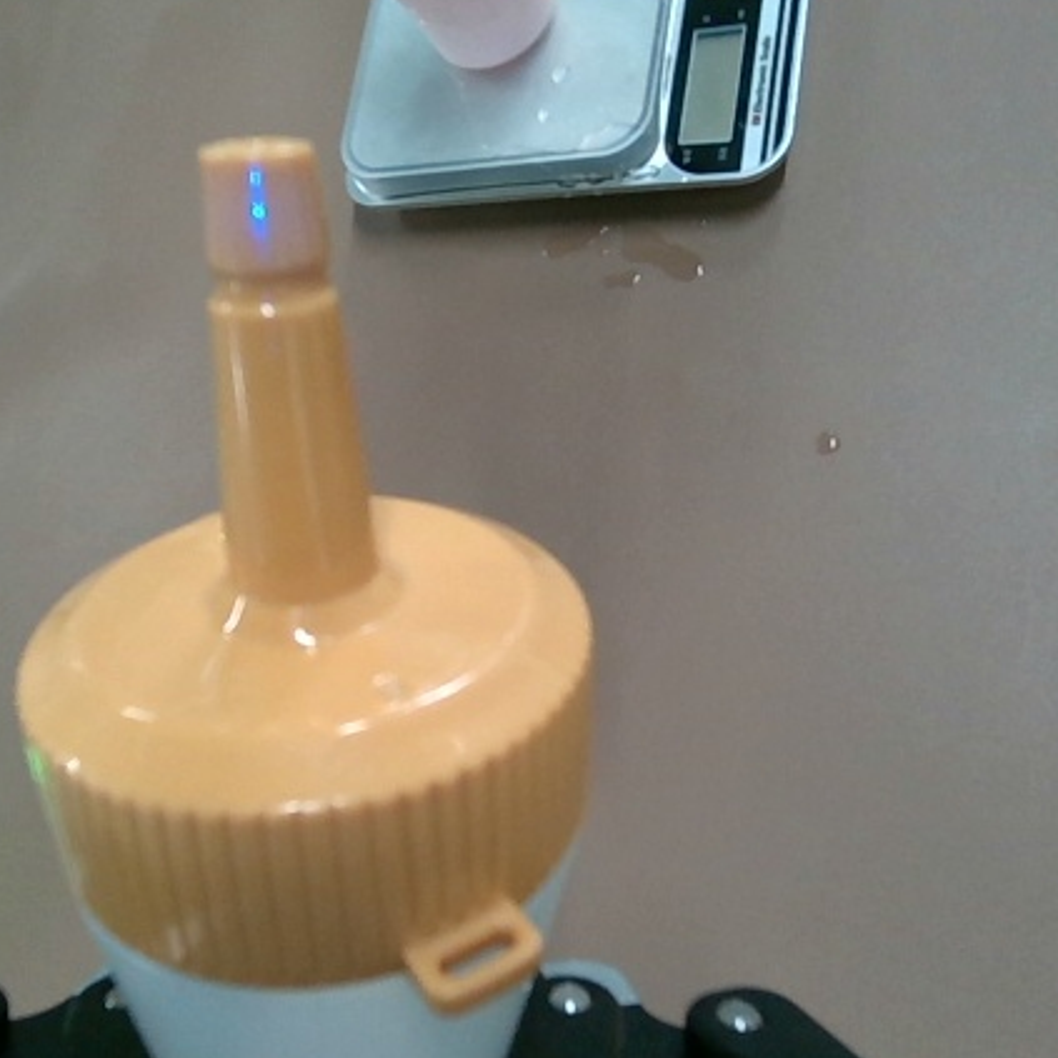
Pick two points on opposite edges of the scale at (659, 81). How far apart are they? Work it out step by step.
Real size: about 19.6 cm
Edge pixels: (354, 94), (798, 63)
Size in the image = sqrt((798 - 354)^2 + (94 - 63)^2) = 445 px
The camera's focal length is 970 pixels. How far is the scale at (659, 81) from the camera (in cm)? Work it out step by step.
Depth = focal length * real size / size in the image = 970 * 19.6 / 445 = 42.7 cm
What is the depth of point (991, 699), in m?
0.328
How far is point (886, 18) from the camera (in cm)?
39.9
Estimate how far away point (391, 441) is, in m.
0.445
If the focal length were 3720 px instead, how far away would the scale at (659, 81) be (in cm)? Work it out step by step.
Depth = focal length * real size / size in the image = 3720 * 19.6 / 445 = 163.8 cm
